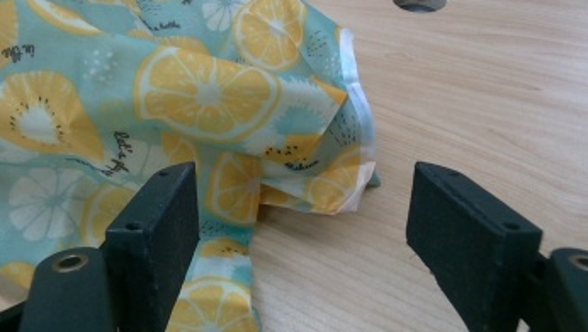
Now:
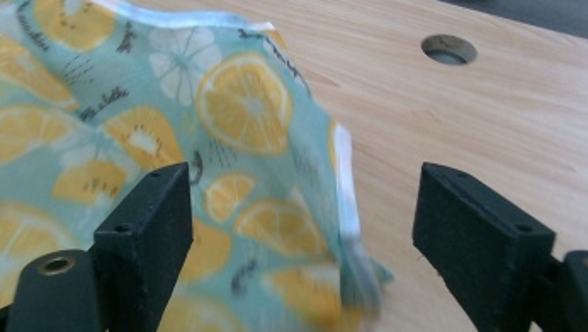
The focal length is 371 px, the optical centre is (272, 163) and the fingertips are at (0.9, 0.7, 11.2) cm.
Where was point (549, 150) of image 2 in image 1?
[516, 75]
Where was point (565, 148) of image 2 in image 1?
[530, 72]
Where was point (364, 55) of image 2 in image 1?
[339, 12]
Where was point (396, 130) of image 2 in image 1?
[372, 71]
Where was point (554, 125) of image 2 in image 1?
[520, 54]
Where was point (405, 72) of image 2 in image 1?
[378, 22]
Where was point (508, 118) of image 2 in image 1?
[477, 52]
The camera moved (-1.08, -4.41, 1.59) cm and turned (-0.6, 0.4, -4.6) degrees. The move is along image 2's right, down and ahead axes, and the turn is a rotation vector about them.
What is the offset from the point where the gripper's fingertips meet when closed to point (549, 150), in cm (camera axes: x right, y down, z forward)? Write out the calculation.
Same point in image 1: (516, 75)
Lens distortion: small
With the camera's turn undone = (516, 75) rotated by (0.6, -0.4, 4.6) degrees = (519, 91)
Disparity in y = 91 − 150 = -59 px
Pixels from centre = 91 − 163 = -72 px
Depth = (focal length × move down − pixels from centre × move ahead) / disparity = (371 × (-4.41) − (-72) × 1.59) / (-59) = (-1636.11 − (-114.48)) / (-59) = -1521.63 / (-59) = 25.8 cm
Right of the camera ≈ 19.5 cm
Down from the camera ≈ -0.9 cm
Offset = (right, down, depth) − fingertips = (19.5, -0.9, 25.8) − (0.9, 0.7, 11.2) = (18.6, -1.6, 14.6) cm
Would the fingertips close on that exact spot? no
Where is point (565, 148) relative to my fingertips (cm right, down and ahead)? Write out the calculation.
Same point in image 1: (530, 72)
Lens distortion: small
With the camera's turn undone = (530, 72) rotated by (0.6, -0.4, 4.6) degrees = (533, 89)
Disparity in y = 89 − 148 = -59 px
Pixels from centre = 89 − 163 = -74 px
Depth = (focal length × move down − pixels from centre × move ahead) / disparity = (371 × (-4.41) − (-74) × 1.59) / (-59) = (-1636.11 − (-117.66)) / (-59) = -1518.45 / (-59) = 25.7 cm
Right of the camera ≈ 20.5 cm
Down from the camera ≈ -1.0 cm
Offset = (right, down, depth) − fingertips = (20.5, -1.0, 25.7) − (0.9, 0.7, 11.2) = (19.6, -1.7, 14.5) cm
Would the fingertips close on that exact spot? no
